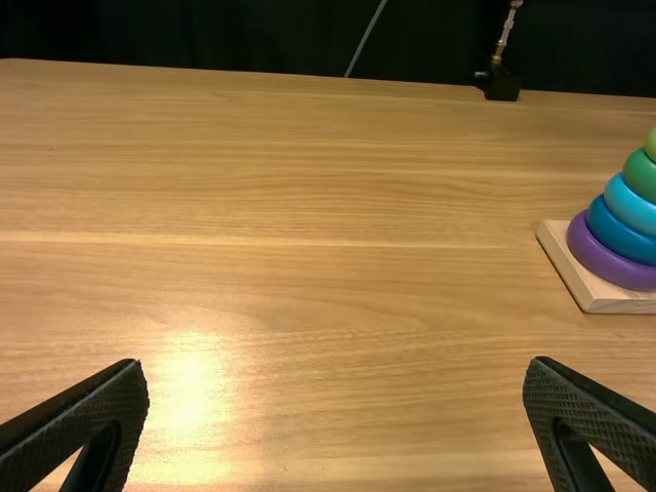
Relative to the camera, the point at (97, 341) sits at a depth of 23.5 centimeters.
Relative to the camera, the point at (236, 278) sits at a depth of 28.1 centimeters.
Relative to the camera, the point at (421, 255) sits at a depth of 31.3 centimeters.
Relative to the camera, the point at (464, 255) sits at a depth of 31.7 centimeters.
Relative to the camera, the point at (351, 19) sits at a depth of 54.7 centimeters.
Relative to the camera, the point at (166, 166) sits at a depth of 37.7 centimeters.
